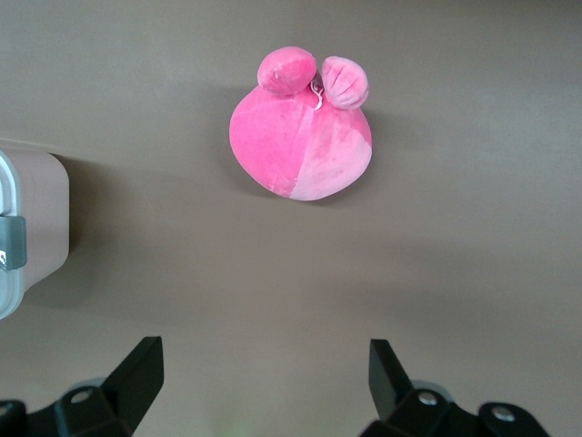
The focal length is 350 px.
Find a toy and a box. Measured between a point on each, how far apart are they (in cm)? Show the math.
Toy: at (301, 137), depth ≈ 38.5 cm
Box: at (27, 231), depth ≈ 43.6 cm
Gap across the image ≈ 35.7 cm
Depth gap = 43.6 - 38.5 = 5.1 cm
Straight-line distance = sqrt(gap across the image^2 + depth gap^2) = sqrt(35.7^2 + 5.1^2) = 36.1 cm
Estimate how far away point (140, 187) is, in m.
0.551
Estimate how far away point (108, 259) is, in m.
0.579
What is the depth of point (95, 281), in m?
0.588
